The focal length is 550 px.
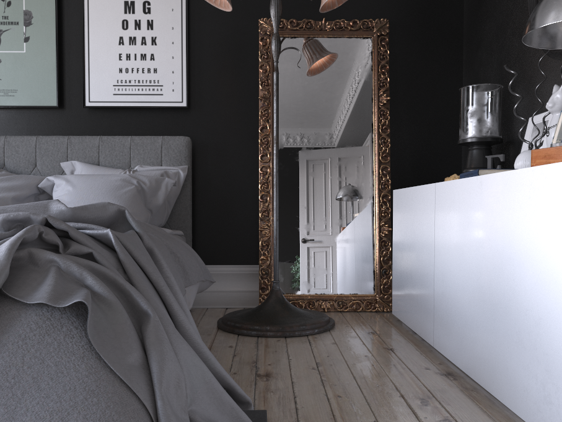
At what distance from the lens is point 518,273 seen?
6.14ft

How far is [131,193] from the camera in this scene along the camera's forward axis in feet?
11.6

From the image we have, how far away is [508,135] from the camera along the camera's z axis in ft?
11.4

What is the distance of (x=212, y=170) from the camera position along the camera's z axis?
4.23m

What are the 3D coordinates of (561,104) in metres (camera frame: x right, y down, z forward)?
(1.14, -0.43, 2.26)

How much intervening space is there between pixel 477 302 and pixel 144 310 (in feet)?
4.44

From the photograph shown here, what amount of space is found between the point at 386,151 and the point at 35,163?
260cm

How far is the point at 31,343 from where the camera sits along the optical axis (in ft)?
4.61

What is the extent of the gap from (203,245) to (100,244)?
2378 millimetres

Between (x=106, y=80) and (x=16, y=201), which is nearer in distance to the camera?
(x=16, y=201)

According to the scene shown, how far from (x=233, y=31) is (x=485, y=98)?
1951 millimetres

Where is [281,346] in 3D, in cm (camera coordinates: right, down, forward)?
(0, 74, 299)

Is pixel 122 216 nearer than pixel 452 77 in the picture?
Yes

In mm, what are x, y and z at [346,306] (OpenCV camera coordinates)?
(478, 703, 4016)

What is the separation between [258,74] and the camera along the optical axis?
13.9ft

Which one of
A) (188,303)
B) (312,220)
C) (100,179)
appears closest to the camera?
(188,303)

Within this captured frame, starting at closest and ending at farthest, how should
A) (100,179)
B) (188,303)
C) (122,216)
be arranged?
(122,216) → (188,303) → (100,179)

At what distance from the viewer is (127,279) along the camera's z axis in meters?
1.78

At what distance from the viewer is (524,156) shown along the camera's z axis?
8.16ft

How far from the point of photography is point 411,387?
90.2 inches

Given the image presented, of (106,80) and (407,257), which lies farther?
(106,80)

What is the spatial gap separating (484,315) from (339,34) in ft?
8.89

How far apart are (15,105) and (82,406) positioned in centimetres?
343
